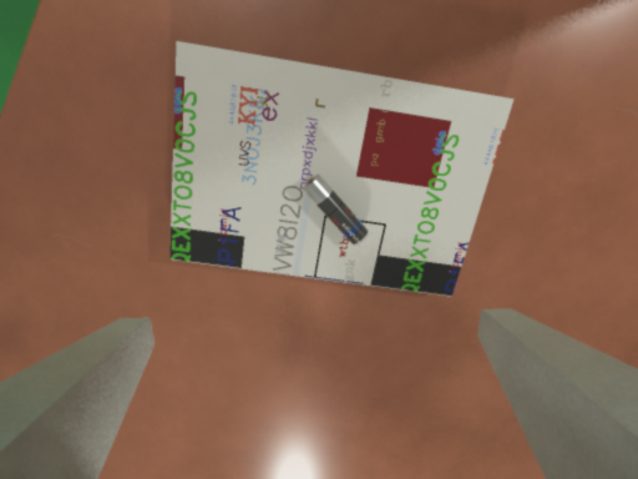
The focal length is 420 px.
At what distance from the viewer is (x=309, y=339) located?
0.339 metres

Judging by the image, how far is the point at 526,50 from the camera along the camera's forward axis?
0.263 meters

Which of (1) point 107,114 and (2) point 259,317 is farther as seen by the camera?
(2) point 259,317

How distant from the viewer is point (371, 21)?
0.836 feet

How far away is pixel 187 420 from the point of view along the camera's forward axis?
0.368 metres

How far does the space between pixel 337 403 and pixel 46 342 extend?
244 mm

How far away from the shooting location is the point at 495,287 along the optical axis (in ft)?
1.067

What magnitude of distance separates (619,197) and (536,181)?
6.4 cm

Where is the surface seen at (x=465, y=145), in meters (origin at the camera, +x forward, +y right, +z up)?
(0.264, 0.093, 0.059)

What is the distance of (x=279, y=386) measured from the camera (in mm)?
356

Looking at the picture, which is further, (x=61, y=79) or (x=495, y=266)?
(x=495, y=266)

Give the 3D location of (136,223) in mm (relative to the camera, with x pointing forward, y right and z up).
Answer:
(300, -131, 11)

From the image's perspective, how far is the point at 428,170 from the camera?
26.9 centimetres

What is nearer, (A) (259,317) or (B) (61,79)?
(B) (61,79)

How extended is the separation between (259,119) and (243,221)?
68 millimetres

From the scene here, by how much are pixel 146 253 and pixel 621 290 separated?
1.204 ft

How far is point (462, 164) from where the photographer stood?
0.268 metres
